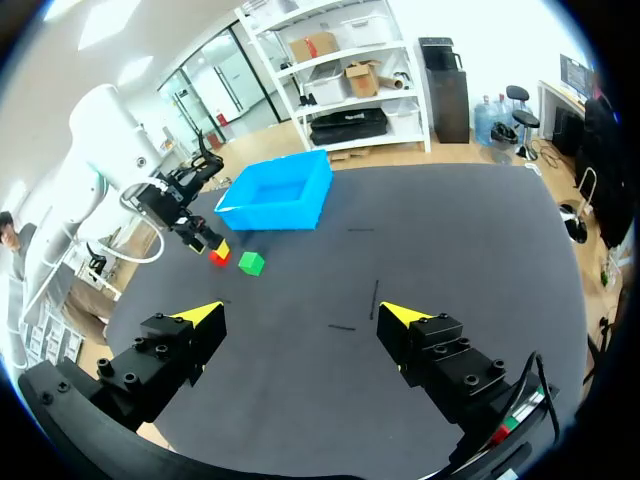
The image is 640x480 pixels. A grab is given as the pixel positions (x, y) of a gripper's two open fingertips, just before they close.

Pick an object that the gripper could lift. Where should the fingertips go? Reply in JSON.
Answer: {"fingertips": [[251, 279], [261, 254]]}

